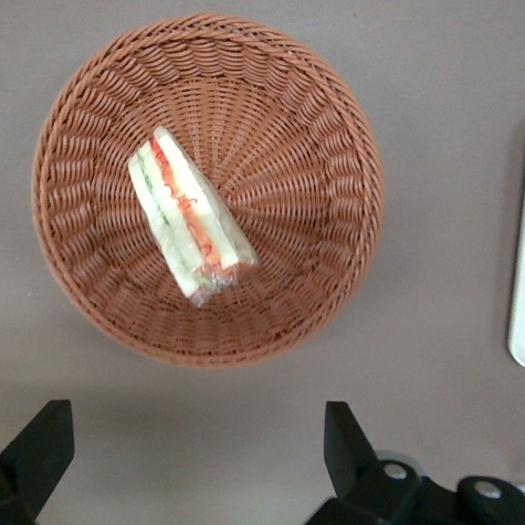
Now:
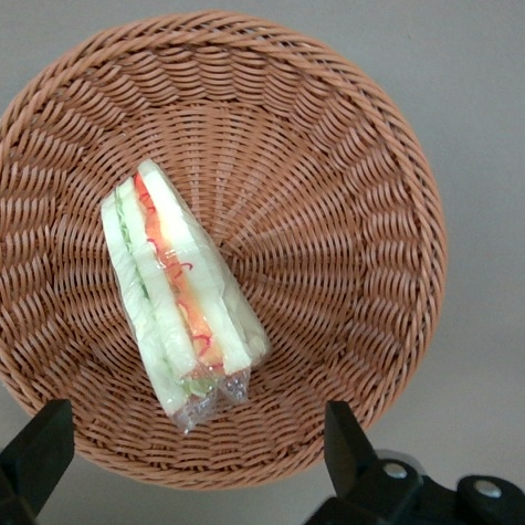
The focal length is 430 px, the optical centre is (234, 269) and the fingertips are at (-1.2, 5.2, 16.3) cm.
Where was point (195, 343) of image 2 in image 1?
[201, 250]
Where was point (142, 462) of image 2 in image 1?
[170, 351]
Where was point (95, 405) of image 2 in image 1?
[133, 312]
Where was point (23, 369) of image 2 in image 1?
[81, 287]
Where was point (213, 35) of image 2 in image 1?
[202, 32]
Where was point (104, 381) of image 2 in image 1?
[138, 297]
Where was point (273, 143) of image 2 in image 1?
[253, 107]
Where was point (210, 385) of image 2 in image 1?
[213, 277]
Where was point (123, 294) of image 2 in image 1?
[150, 223]
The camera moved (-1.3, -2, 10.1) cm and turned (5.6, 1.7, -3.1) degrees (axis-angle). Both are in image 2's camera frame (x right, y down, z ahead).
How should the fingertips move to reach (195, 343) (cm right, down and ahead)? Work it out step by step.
In image 1: (201, 250)
Lens distortion: small
Without the rotation = (201, 250) rotated by (-5.6, -1.7, 3.1) degrees = (188, 290)
Parallax in y = 290 - 343 = -53 px
Pixels from centre = 290 - 269 = 21 px
Depth = (focal length · move down - pixels from centre · move ahead) / parallax = (430 · (-2) - 21 · 10.1) / (-53) = (-860 - 212.1) / (-53) = -1072.1 / (-53) = 20.2 cm
Right of the camera = (x - centre x) · depth / focal length = (195 - 234) · 20.2 / 430 = -1.8 cm
Down from the camera = (y - centre y) · depth / focal length = (343 - 269) · 20.2 / 430 = 3.5 cm
Offset = (right, down, depth) - fingertips = (-1.8, 3.5, 20.2) - (-1.2, 5.2, 16.3) = (-0.6, -1.7, 3.9) cm
If I closed now, would that point be between the fingertips? no
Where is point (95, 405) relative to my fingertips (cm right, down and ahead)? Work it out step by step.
In image 1: (133, 312)
Lens distortion: small
Without the rotation = (133, 312) rotated by (-5.6, -1.7, 3.1) degrees = (115, 349)
Parallax in y = 349 - 405 = -56 px
Pixels from centre = 349 - 269 = 80 px
Depth = (focal length · move down - pixels from centre · move ahead) / parallax = (430 · (-2) - 80 · 10.1) / (-56) = (-860 - 808) / (-56) = -1668 / (-56) = 29.8 cm
Right of the camera = (x - centre x) · depth / focal length = (95 - 234) · 29.8 / 430 = -9.6 cm
Down from the camera = (y - centre y) · depth / focal length = (405 - 269) · 29.8 / 430 = 9.4 cm
Offset = (right, down, depth) - fingertips = (-9.6, 9.4, 29.8) - (-1.2, 5.2, 16.3) = (-8.4, 4.2, 13.5) cm
If I closed now, would that point be between the fingertips? no
